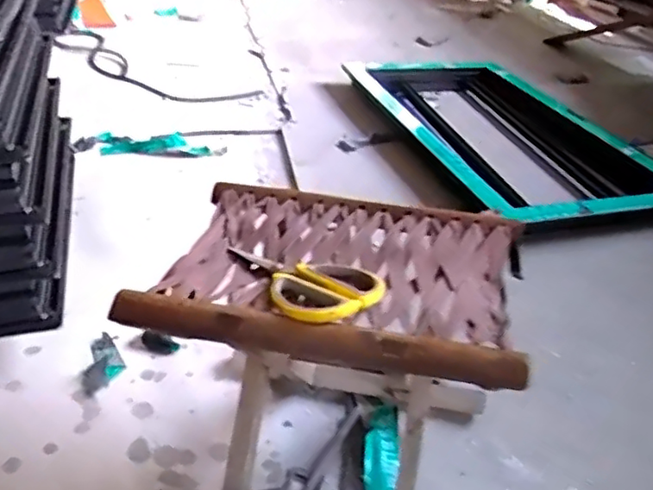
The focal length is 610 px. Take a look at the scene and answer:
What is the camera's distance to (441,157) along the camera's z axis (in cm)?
118.1

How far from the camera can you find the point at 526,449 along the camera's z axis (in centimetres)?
68.4

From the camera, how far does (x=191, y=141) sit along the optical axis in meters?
1.320

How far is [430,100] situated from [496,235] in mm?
1166

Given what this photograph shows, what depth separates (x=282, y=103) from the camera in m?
1.615

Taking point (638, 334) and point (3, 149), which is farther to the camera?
point (638, 334)

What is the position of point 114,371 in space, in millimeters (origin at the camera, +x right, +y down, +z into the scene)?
(-257, 154, 764)

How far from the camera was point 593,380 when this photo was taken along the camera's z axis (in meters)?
0.780

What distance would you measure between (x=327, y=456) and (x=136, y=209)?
81.7 cm

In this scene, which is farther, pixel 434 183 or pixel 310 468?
pixel 434 183

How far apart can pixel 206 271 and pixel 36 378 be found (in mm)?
363

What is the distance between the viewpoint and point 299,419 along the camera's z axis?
72.3cm

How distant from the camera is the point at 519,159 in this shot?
141.4 centimetres

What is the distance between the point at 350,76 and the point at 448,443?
1229 mm

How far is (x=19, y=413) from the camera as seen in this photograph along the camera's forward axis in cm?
72.0

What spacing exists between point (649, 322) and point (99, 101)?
145.2cm

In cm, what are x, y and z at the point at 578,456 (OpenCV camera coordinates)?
(28.9, 24.3, 67.7)

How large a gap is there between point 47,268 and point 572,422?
64.4 cm

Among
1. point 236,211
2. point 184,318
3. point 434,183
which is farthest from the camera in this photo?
point 434,183

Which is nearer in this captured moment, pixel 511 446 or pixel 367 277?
pixel 367 277

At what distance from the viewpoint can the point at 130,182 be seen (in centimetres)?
132.9

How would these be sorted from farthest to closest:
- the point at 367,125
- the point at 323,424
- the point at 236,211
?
1. the point at 367,125
2. the point at 323,424
3. the point at 236,211

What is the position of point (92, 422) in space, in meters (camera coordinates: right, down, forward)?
(-0.262, 0.200, 0.707)
